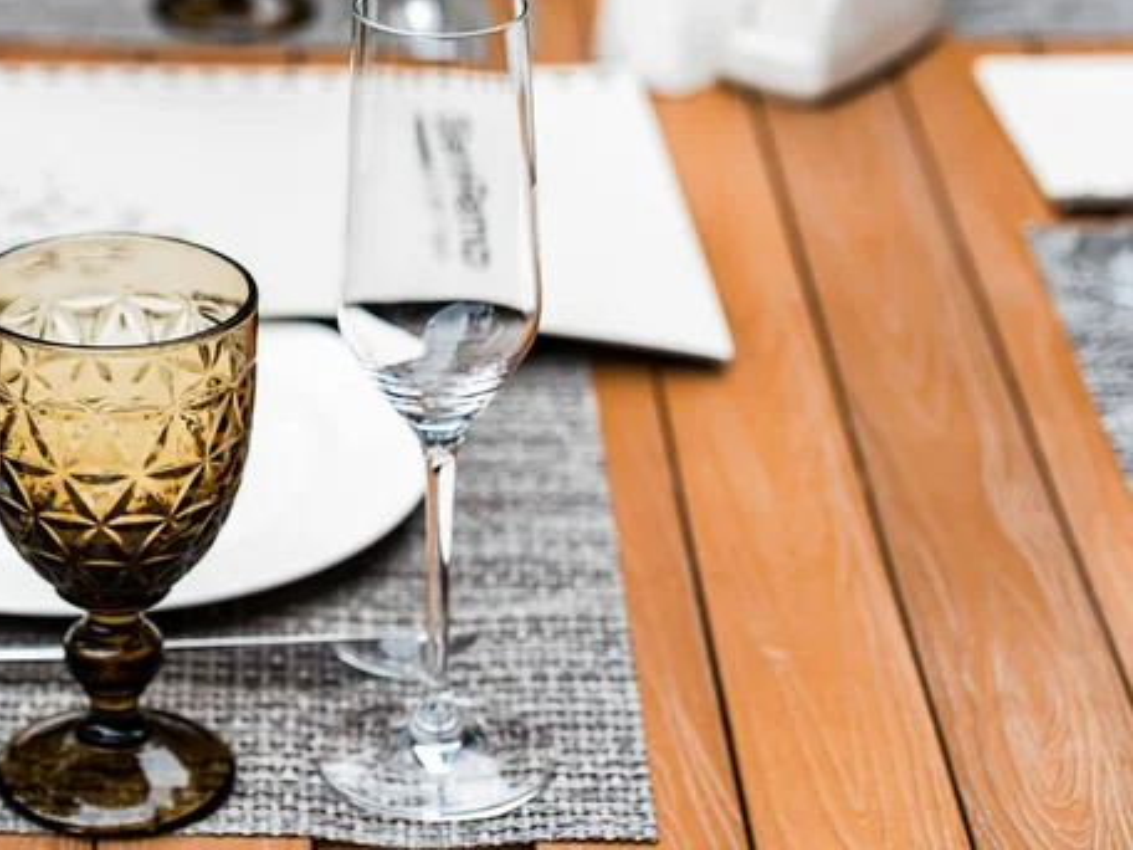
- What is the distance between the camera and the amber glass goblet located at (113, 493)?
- About 100.0 centimetres from the camera.
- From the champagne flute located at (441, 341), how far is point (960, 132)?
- Roughly 56.6 centimetres.
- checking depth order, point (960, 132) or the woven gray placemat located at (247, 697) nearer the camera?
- Closer: the woven gray placemat located at (247, 697)
